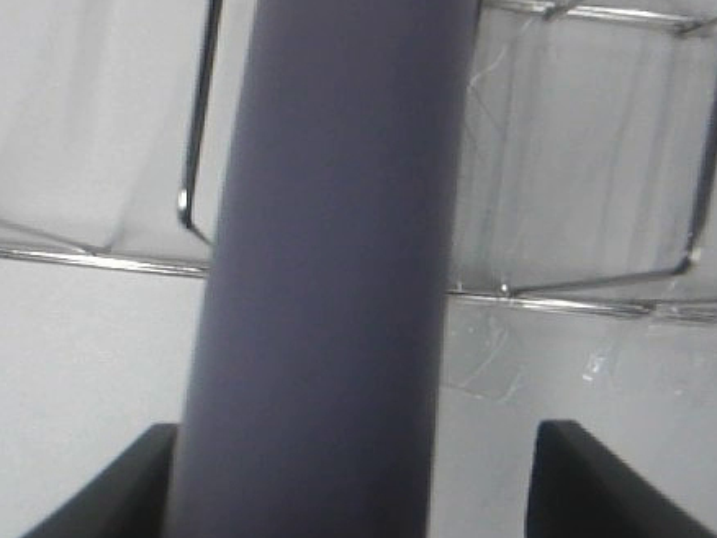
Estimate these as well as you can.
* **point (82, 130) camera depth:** 218 millimetres
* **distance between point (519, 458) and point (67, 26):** 167 millimetres
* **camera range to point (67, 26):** 216 millimetres
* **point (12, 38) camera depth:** 216 millimetres
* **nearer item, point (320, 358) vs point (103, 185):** point (320, 358)
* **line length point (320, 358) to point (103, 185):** 148 millimetres
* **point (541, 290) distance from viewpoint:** 224 millimetres
